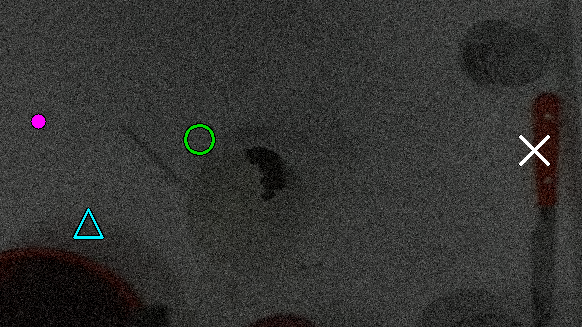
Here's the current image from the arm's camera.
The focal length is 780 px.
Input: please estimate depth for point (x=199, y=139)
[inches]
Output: 23.2 in
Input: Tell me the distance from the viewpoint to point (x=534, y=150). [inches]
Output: 24.1 in
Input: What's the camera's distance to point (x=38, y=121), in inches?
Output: 22.5 in
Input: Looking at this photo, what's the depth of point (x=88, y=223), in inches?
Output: 23.3 in
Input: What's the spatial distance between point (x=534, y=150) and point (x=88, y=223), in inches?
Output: 13.6 in
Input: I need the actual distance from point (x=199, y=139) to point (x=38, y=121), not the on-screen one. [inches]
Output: 4.7 in
